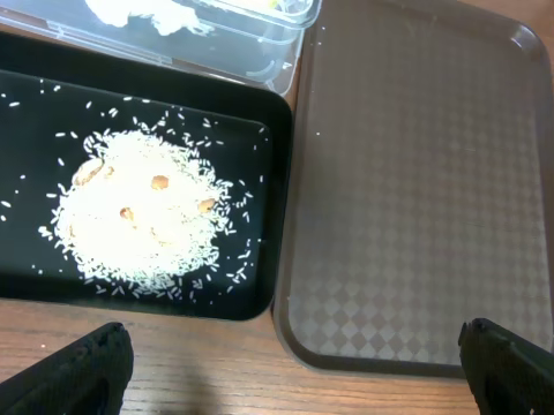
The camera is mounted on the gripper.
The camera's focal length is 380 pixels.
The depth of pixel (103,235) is 294mm.
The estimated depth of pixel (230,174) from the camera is 328mm.
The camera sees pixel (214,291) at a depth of 303mm.
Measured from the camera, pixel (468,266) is 353mm away.
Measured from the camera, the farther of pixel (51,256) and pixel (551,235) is pixel (551,235).
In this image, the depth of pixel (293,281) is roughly 317mm.
